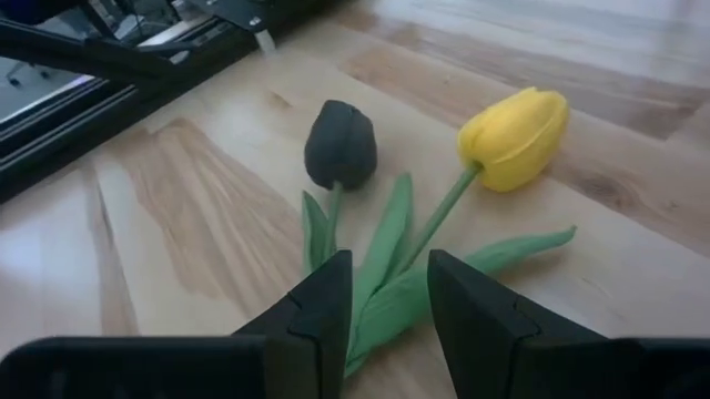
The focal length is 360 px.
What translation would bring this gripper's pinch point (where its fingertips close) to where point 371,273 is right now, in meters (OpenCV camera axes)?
(-0.005, 0.008, 0.025)

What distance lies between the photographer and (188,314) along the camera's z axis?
15.8cm

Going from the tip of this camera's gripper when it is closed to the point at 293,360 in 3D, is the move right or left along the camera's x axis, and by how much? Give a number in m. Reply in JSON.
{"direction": "left", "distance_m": 0.018}

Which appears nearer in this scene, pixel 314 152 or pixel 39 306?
pixel 314 152

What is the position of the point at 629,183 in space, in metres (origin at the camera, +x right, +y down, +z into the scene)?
(0.109, -0.007, 0.141)

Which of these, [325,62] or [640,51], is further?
[325,62]

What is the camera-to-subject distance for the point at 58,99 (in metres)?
0.312

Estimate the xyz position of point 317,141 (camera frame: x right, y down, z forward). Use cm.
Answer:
(-1.7, -2.7, 16.4)

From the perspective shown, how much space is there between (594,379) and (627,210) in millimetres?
120

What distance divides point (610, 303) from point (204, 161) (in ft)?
0.722

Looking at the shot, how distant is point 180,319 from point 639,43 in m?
0.269

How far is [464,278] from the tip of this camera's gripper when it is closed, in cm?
2.9

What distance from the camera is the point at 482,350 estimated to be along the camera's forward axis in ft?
0.233

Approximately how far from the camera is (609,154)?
0.499 feet

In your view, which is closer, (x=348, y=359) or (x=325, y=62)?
(x=348, y=359)

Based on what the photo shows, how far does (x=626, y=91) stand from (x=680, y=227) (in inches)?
3.12

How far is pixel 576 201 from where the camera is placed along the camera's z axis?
5.62 inches

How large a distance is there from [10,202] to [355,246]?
27.6cm

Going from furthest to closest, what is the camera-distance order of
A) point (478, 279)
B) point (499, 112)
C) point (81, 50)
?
point (81, 50) → point (499, 112) → point (478, 279)

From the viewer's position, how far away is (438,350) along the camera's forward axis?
0.121 m

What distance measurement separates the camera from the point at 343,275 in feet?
0.286

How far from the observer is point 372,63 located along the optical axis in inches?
9.80

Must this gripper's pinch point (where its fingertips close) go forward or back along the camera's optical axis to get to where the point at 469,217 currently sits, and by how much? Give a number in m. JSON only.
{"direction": "forward", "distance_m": 0.042}

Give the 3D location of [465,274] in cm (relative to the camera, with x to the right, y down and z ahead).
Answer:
(2.6, 1.7, 8.6)

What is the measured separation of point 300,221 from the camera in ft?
0.574

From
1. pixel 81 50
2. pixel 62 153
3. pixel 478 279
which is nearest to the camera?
pixel 478 279

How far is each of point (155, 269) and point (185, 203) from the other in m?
0.043
